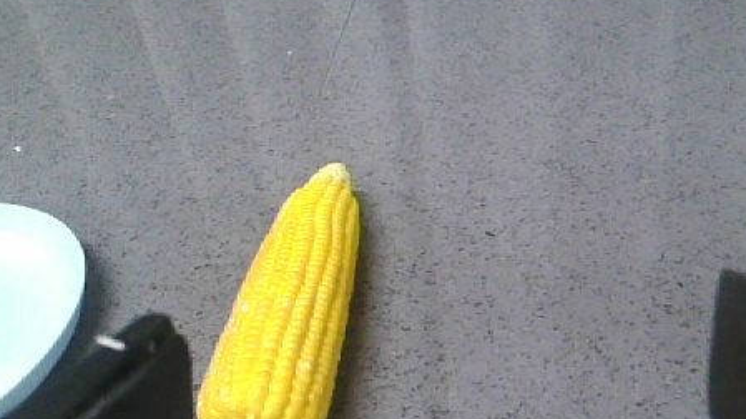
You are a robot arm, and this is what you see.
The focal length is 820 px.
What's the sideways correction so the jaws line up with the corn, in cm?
left 6.9 cm
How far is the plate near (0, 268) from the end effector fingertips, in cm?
40.2 cm
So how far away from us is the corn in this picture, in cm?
31.2 cm
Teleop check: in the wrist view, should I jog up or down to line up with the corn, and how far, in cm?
down 12.2 cm
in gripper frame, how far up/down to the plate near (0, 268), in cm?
down 14.6 cm
